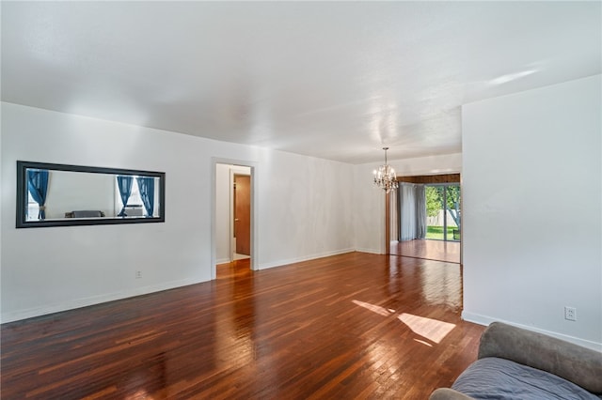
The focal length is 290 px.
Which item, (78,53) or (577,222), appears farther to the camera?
(577,222)

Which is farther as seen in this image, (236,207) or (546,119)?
(236,207)

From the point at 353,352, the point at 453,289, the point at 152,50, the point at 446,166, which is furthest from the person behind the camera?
the point at 446,166

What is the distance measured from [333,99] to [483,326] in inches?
122

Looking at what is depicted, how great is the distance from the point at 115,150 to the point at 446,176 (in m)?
10.1

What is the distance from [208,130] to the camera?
4.66 meters

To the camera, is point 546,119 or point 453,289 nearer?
point 546,119

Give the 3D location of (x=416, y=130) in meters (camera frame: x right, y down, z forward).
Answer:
(1.86, -1.13, 4.67)

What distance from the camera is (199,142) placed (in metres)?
5.18

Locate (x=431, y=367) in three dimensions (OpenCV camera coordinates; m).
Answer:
(1.10, 1.41, 2.44)

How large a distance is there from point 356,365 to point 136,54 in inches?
124

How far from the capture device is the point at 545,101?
2990mm

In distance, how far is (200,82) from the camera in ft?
9.30

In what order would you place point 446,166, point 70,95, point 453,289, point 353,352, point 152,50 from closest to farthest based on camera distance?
point 152,50 → point 353,352 → point 70,95 → point 453,289 → point 446,166

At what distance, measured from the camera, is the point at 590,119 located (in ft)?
9.01

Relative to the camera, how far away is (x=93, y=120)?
4.01 m

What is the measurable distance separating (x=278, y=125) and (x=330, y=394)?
11.4 ft

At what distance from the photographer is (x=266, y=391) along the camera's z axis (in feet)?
6.97

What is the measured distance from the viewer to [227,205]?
700cm

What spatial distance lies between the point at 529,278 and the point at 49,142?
19.2ft

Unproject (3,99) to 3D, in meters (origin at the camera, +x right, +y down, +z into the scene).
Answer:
(-3.39, -1.15, 3.30)

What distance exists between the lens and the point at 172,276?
479 cm

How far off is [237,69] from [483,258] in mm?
3360
